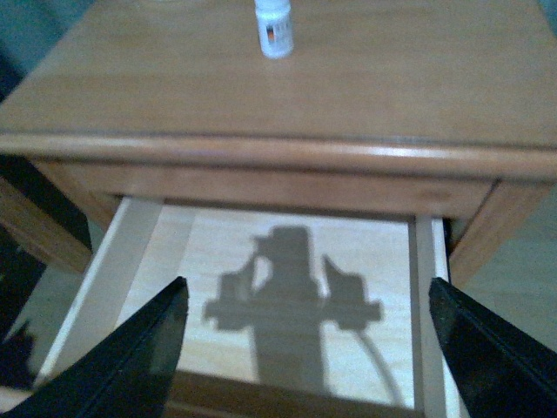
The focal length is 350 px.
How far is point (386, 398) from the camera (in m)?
0.33
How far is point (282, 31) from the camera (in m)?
0.29
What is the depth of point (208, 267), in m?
0.43
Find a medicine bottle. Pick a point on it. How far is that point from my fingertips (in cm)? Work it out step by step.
Where the fingertips would meet: pixel (305, 291), depth: about 10.0 cm
Medicine bottle: pixel (279, 39), depth: about 29.2 cm
Forward = object depth - fingertip depth = 29.2 - 10.0 = 19.2 cm
Right of the fingertips: about -0.7 cm
Down from the fingertips: about -17.0 cm
Straight-line distance = sqrt(forward^2 + right^2 + down^2) = sqrt(19.2^2 + (-0.7)^2 + (-17.0)^2) = 25.7 cm
